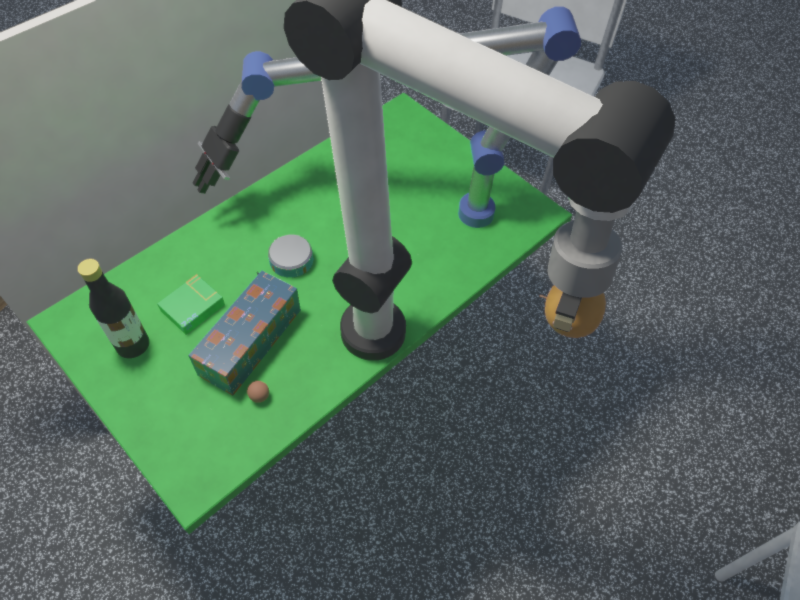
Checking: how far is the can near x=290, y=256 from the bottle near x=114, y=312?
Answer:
34 cm
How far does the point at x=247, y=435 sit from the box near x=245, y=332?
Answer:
17 cm
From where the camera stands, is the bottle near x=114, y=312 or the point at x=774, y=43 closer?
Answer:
The bottle near x=114, y=312
